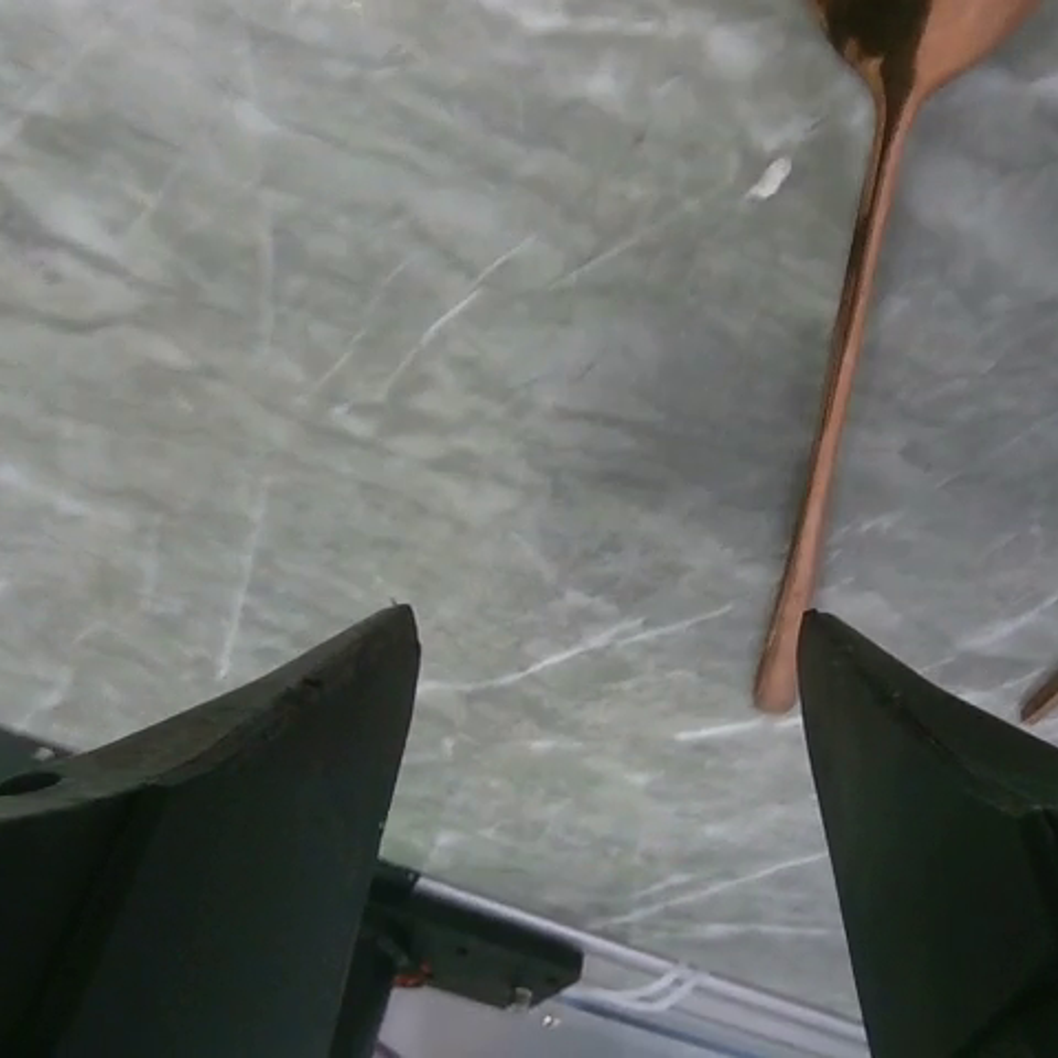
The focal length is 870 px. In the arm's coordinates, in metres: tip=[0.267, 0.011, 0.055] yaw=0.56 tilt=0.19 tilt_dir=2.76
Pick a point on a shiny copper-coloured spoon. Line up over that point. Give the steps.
Shiny copper-coloured spoon: pixel (909, 45)
Going straight down, the gripper lands at: (632, 480)
Offset right in the image: about 0.038 m
Offset up in the image: about 0.086 m
Image right, in the arm's axes = (cos(yaw), sin(yaw)) = (cos(0.56), sin(0.56)) = (0.847, 0.531)
Image up, in the arm's axes = (-sin(yaw), cos(yaw)) = (-0.531, 0.847)
Move = offset right * image right + offset up * image up = 0.038 * (0.847, 0.531) + 0.086 * (-0.531, 0.847) = (-0.013, 0.093) m
New position = tip + move = (0.267, 0.011) + (-0.013, 0.093) = (0.254, 0.104) m
Distance to move = sqrt((-0.013)^2 + 0.093^2) = 0.094 m
Lined up to begin with (within 0.02 m)? 0.094 >= 0.02, so no
